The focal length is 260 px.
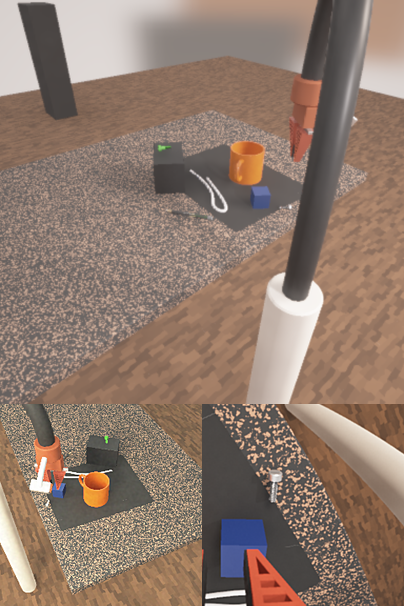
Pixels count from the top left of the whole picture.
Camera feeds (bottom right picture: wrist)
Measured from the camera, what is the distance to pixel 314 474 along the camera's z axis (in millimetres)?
223

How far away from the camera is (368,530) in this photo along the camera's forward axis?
62.83 inches

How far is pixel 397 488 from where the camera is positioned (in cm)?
37.7

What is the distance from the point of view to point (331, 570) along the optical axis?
294 millimetres

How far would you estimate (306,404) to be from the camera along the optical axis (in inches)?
33.17

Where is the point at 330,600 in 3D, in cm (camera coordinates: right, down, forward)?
(4.2, 12.5, 32.7)

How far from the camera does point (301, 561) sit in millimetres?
273

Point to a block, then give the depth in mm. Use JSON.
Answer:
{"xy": [239, 541], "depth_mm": 200}

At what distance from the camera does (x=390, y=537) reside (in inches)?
66.28

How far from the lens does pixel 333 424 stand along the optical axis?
0.622 metres

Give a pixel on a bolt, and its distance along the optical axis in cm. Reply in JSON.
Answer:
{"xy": [273, 486], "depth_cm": 20.9}

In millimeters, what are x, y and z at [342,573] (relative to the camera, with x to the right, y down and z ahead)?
(50, 81, 302)
